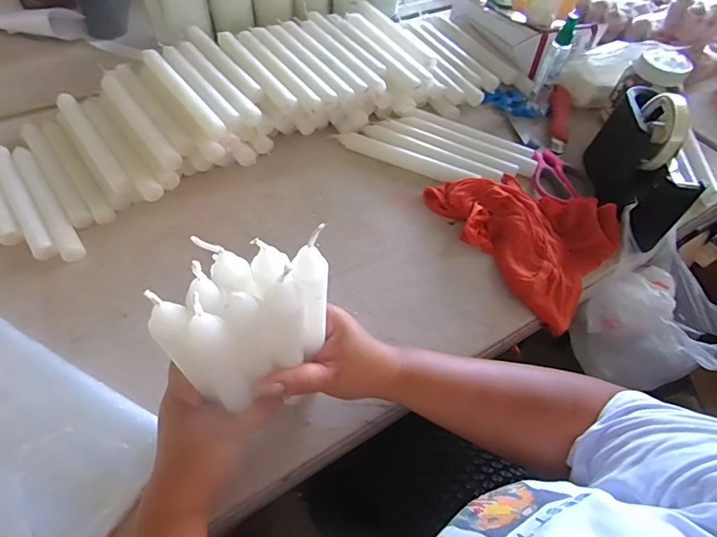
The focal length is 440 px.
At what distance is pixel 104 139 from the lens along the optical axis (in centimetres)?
53.1

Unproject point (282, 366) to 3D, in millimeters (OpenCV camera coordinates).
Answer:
(-55, 71, 316)

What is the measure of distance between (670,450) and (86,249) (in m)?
0.55

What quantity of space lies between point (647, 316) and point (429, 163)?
32.5 centimetres

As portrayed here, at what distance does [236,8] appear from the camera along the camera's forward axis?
68.8 centimetres

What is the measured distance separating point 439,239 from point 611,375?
1.021 ft

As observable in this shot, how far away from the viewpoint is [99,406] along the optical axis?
38.0 centimetres

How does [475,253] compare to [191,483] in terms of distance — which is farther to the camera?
[475,253]

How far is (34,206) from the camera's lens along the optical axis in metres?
0.50

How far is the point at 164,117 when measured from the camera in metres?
0.52

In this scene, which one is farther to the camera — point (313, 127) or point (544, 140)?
point (544, 140)

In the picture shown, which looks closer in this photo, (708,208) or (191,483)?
(191,483)

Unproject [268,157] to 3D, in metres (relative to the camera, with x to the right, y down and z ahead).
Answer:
(-0.115, -0.142, 0.561)

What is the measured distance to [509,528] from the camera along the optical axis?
0.26 metres

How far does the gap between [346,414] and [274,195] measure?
27.3 centimetres

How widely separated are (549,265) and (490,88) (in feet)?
1.09

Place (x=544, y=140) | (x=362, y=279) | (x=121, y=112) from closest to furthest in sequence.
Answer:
1. (x=362, y=279)
2. (x=121, y=112)
3. (x=544, y=140)

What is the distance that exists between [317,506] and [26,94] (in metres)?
0.82

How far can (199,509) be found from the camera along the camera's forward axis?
304 millimetres

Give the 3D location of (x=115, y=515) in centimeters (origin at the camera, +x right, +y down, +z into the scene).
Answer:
(-18.8, 19.1, 33.9)

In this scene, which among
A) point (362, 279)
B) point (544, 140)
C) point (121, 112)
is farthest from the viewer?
point (544, 140)

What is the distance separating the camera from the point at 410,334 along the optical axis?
447mm

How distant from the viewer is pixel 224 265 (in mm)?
249
